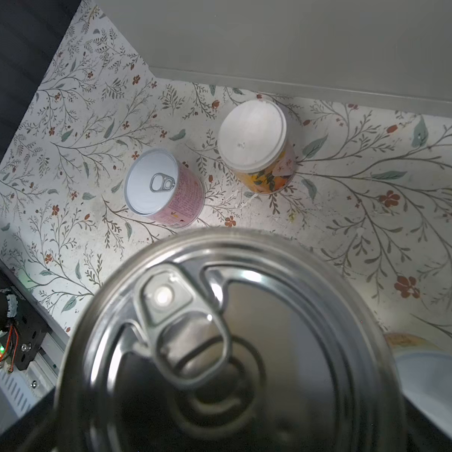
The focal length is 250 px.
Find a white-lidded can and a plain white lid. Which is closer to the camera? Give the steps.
White-lidded can: at (162, 189), depth: about 27.4 cm
Plain white lid: at (252, 130), depth: about 22.9 cm
Depths: 22.9 < 27.4
Closer: plain white lid
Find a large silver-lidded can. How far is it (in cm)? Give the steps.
Pixel: (228, 347)
Edges: (71, 340), (384, 340)
Apparent size = 384 - 71 = 313 px
Physical size: about 7.9 cm
Distance = focal length * physical size / apparent size = 250 * 7.9 / 313 = 6.3 cm
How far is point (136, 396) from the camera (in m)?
0.067
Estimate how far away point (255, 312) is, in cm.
6.6
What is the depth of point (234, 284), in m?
0.067
